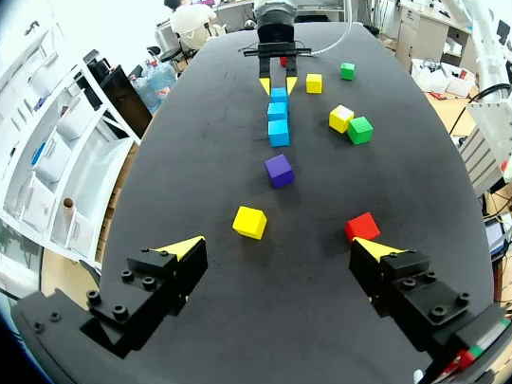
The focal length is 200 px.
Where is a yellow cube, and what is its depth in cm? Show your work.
Pixel: (250, 220)
Endpoints: (235, 217), (263, 226)
Span in pixels = sqrt((263 - 235)^2 + (226 - 217)^2) = 29 px
Real span: about 3.6 cm
Distance from the camera = focal length * real span / span in pixels = 200 * 3.6 / 29 = 24.8 cm
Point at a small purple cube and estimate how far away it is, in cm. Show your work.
Pixel: (280, 170)
Endpoints: (274, 156), (285, 184)
Span in pixels = sqrt((285 - 274)^2 + (184 - 156)^2) = 30 px
Real span: about 4.0 cm
Distance from the camera = focal length * real span / span in pixels = 200 * 4.0 / 30 = 26.7 cm
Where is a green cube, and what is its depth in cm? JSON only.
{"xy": [359, 130], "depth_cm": 28.5}
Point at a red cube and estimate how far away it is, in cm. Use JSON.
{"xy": [361, 227], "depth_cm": 20.8}
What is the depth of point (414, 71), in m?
1.458
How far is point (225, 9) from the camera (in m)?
2.069
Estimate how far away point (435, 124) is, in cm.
30.9
